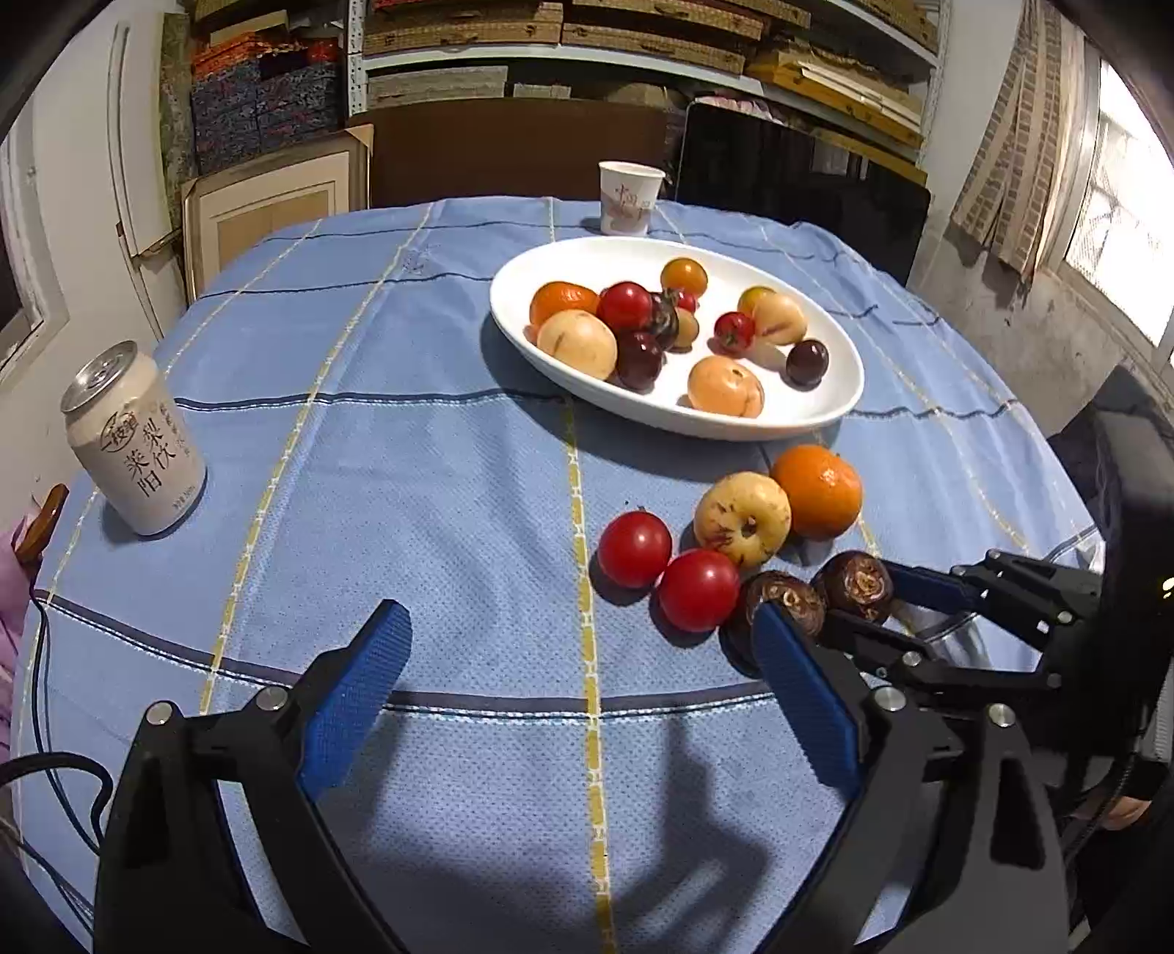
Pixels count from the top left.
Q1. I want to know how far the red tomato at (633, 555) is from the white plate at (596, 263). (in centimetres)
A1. ~27.6 centimetres

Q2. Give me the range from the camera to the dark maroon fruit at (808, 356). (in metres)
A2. Close to 0.260 metres.

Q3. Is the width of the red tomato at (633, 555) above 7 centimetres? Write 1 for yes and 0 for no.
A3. 0

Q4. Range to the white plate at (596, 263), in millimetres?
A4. Roughly 344 millimetres from the viewpoint.

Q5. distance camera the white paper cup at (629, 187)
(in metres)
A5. Its depth is about 0.402 metres.

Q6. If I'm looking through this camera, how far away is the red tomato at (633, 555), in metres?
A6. About 0.165 metres from the camera.

